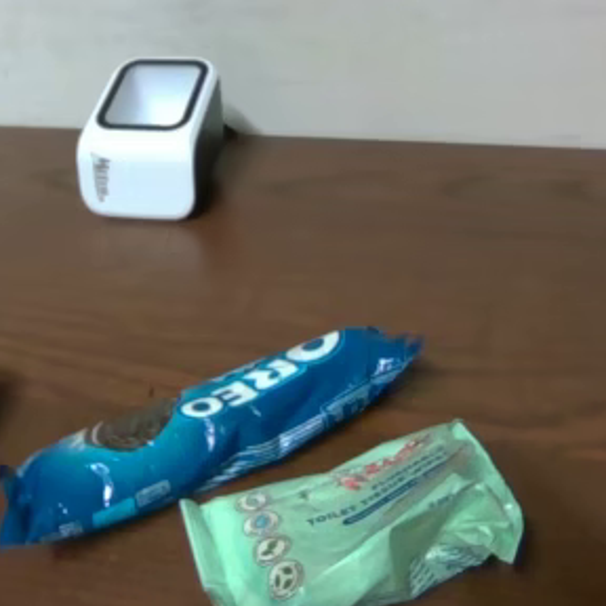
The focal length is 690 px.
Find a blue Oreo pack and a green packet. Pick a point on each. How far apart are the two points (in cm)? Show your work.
Blue Oreo pack: pixel (158, 455), depth ≈ 27.4 cm
Green packet: pixel (337, 541), depth ≈ 23.5 cm
Difference across the image ≈ 7.2 cm
Depth difference = 27.4 − 23.5 = 3.9 cm
Total distance = √(difference across the image² + depth difference²) = √(7.2² + 3.9²) = 8.2 cm
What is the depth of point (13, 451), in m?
0.316
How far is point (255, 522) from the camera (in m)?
0.249
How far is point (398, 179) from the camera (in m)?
0.545
